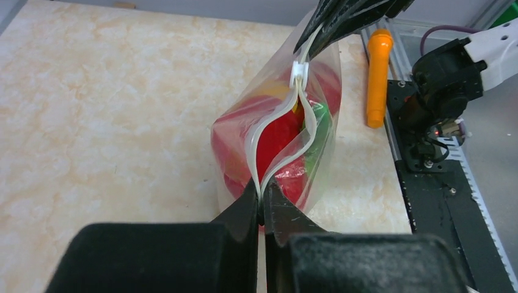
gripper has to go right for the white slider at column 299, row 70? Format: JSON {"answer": true}
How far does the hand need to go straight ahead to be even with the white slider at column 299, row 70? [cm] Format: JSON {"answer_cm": 6.6}
